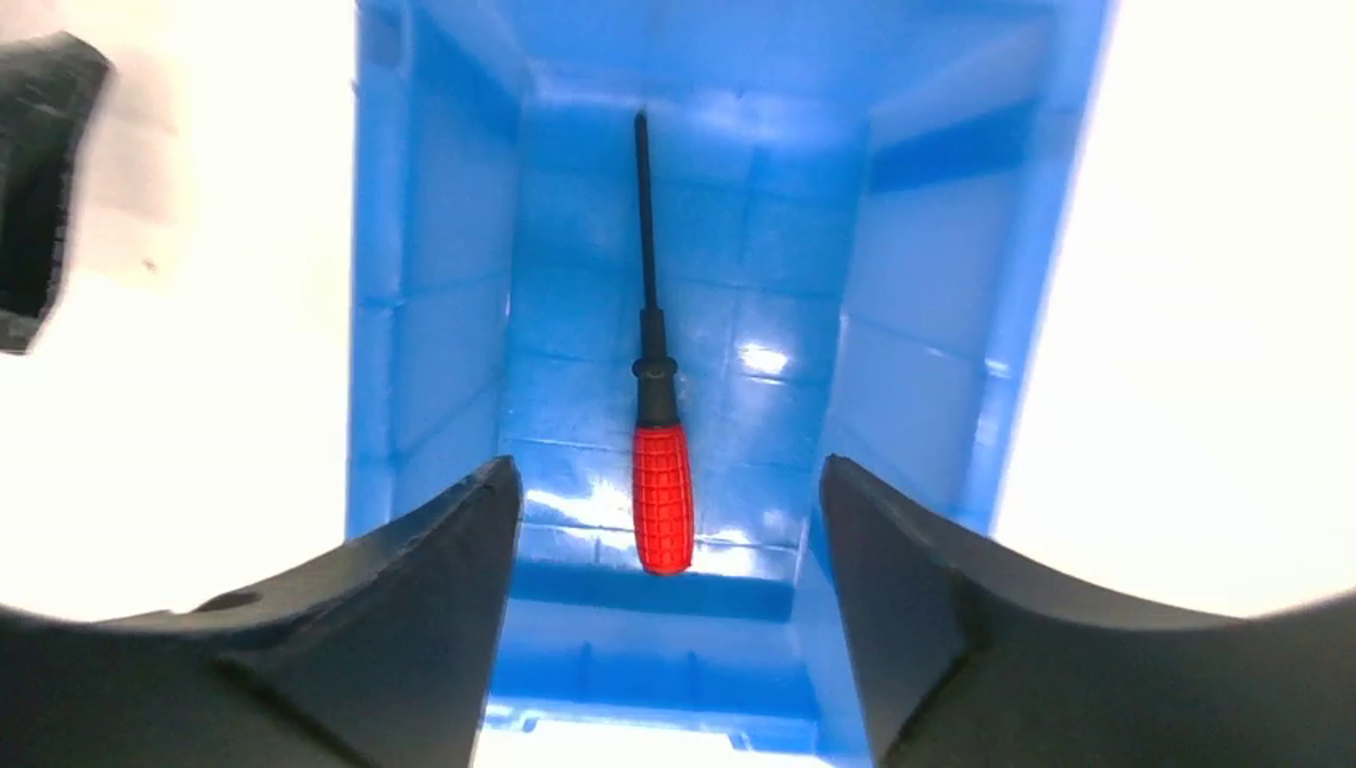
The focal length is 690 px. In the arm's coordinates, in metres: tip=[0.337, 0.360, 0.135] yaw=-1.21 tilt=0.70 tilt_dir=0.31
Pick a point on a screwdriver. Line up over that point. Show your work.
Screwdriver: at (661, 472)
Going straight down, the gripper lands at: (663, 385)
Offset right in the image ≈ -0.002 m
Offset up in the image ≈ -0.033 m
Image right, in the arm's axes = (cos(yaw), sin(yaw)) = (cos(-1.21), sin(-1.21)) = (0.353, -0.936)
Image up, in the arm's axes = (-sin(yaw), cos(yaw)) = (0.936, 0.353)
Move = offset right * image right + offset up * image up = -0.002 * (0.353, -0.936) + (-0.033) * (0.936, 0.353) = (-0.032, -0.010) m
Target = tip + move = (0.337, 0.360) + (-0.032, -0.010) = (0.305, 0.350) m
Length of the move = sqrt((-0.032)^2 + (-0.010)^2) = 0.034 m
Lined up to begin with (within 0.02 m)? 0.034 >= 0.02, so no
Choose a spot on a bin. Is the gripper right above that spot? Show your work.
Bin: at (869, 120)
Going straight down, the gripper lands at: (663, 385)
Offset right in the image ≈ 0.075 m
Offset up in the image ≈ 0.094 m
Image right, in the arm's axes = (cos(yaw), sin(yaw)) = (cos(-1.21), sin(-1.21)) = (0.353, -0.936)
Image up, in the arm's axes = (-sin(yaw), cos(yaw)) = (0.936, 0.353)
Move = offset right * image right + offset up * image up = 0.075 * (0.353, -0.936) + 0.094 * (0.936, 0.353) = (0.114, -0.037) m
Target = tip + move = (0.337, 0.360) + (0.114, -0.037) = (0.451, 0.323) m
Length of the move = sqrt(0.114^2 + (-0.037)^2) = 0.120 m
Lined up (within 0.02 m)? 0.120 >= 0.02, so no
